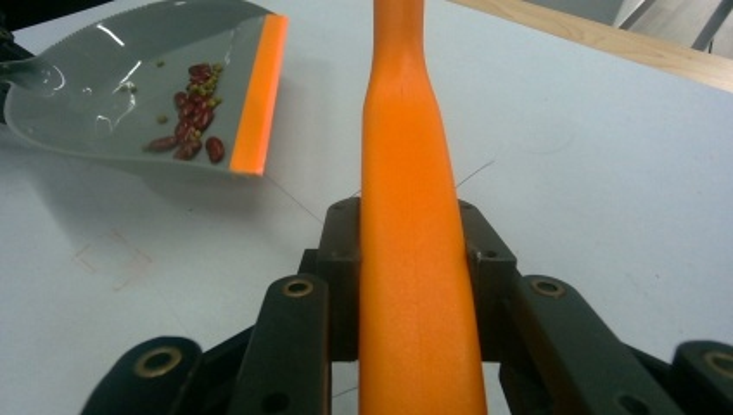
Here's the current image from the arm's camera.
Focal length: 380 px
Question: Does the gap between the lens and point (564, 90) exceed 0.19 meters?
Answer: yes

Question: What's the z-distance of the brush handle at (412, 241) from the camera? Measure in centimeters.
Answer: 8 centimeters

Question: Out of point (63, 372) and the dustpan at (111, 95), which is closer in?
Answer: point (63, 372)

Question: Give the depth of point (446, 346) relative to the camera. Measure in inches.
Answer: 3 inches

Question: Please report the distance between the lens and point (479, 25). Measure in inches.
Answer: 15 inches

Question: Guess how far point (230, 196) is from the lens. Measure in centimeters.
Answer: 25 centimeters

